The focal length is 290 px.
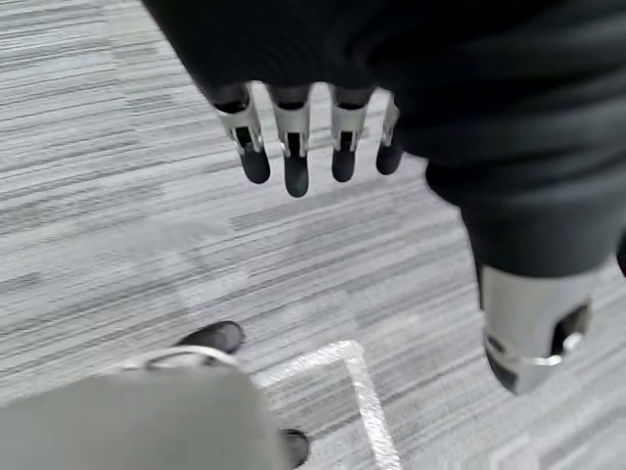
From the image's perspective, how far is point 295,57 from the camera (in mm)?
70

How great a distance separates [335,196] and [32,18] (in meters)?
0.663

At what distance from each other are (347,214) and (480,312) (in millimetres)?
361

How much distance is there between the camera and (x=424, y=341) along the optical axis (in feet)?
1.994

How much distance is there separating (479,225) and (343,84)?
0.158ft

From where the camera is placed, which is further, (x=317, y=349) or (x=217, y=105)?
(x=317, y=349)

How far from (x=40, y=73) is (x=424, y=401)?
0.945 metres

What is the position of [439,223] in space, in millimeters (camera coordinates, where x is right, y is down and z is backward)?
(263, -43, -666)

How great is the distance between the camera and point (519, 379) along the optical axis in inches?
4.03

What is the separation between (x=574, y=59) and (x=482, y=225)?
0.033 metres

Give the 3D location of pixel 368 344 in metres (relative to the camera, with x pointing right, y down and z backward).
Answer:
(0.090, 0.198, -0.581)

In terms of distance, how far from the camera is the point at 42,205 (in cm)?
49.7

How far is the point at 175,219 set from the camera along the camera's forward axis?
0.540m

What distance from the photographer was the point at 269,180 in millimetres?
595

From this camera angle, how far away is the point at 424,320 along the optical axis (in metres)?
0.615

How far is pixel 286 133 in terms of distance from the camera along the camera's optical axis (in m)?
0.139

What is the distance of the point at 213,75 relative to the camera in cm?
7.9

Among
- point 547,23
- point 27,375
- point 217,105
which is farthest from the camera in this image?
point 27,375

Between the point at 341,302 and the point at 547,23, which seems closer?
the point at 547,23

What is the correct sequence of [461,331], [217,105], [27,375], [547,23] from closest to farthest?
[547,23], [217,105], [27,375], [461,331]

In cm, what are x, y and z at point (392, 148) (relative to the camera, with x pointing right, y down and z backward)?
(3.6, -4.9, -15.3)

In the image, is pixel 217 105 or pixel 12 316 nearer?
pixel 217 105

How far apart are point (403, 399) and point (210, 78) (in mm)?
635
